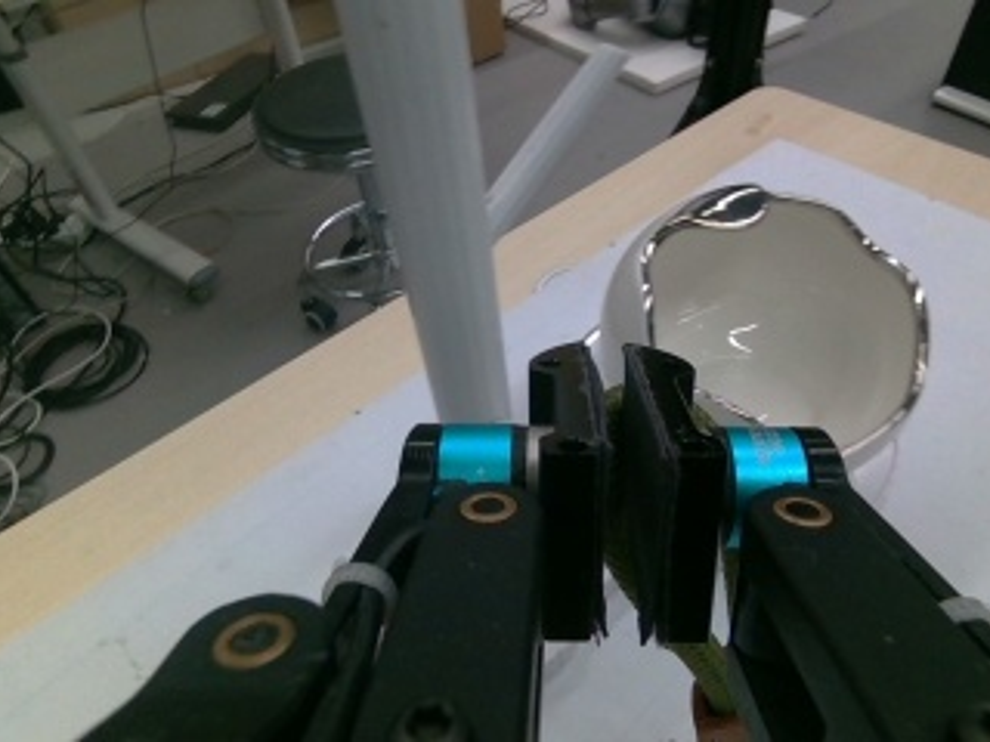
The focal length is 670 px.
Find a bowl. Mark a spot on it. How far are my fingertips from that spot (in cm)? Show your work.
Where the fingertips would meet: pixel (599, 415), depth ~ 11.4 cm
Bowl: pixel (756, 285), depth ~ 31.7 cm
Forward = object depth - fingertip depth = 31.7 - 11.4 = 20.3 cm
Right of the fingertips ~ 9.2 cm
Down from the fingertips ~ -4.8 cm
Total distance = sqrt(forward**2 + right**2 + down**2) = sqrt(20.3**2 + 9.2**2 + (-4.8)**2) = 22.8 cm
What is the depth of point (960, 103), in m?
1.825
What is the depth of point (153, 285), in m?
1.463
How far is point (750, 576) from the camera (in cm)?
7.1
